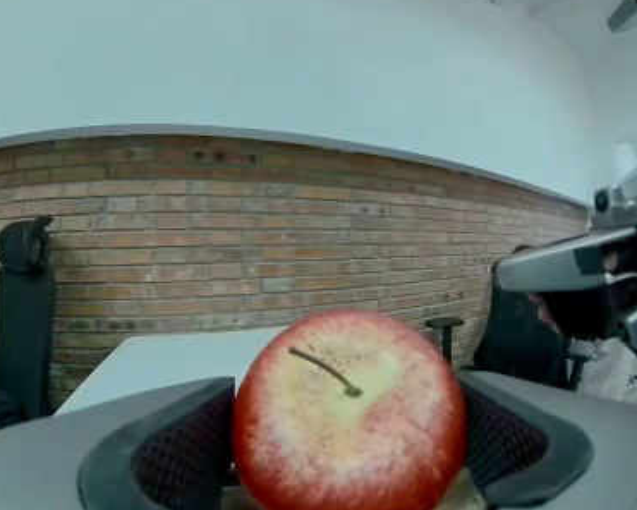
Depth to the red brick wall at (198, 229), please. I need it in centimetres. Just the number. 84.3
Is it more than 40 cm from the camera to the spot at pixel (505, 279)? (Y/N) N
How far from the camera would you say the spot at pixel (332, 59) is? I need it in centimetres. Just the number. 81.1
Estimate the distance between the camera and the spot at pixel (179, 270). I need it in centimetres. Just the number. 82.8
